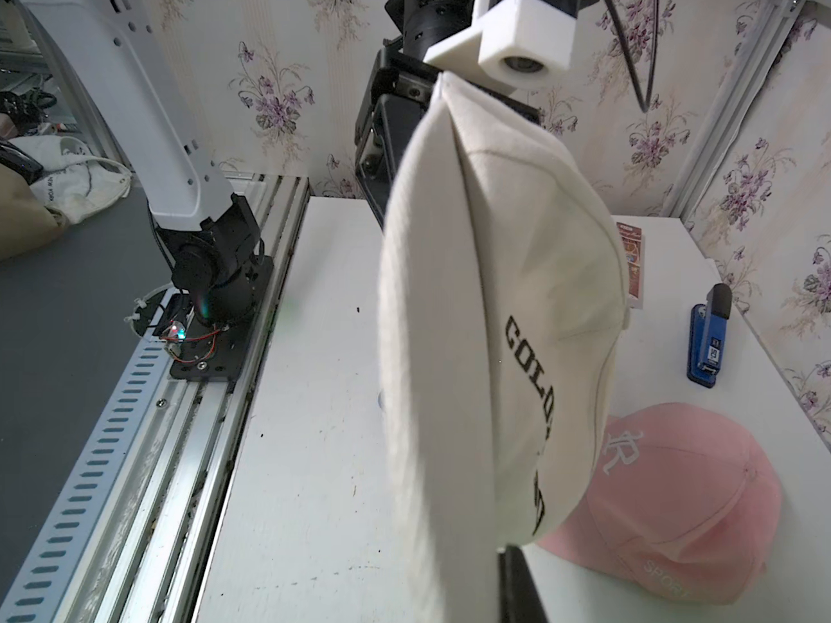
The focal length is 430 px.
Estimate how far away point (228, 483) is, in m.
0.442
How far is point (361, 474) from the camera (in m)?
0.451
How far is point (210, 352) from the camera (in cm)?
50.0
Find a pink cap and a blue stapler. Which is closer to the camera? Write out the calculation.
Pink cap: at (674, 519), depth ≈ 38.0 cm
Blue stapler: at (708, 315), depth ≈ 62.6 cm
Compare the depths: 38.0 < 62.6
Closer: pink cap
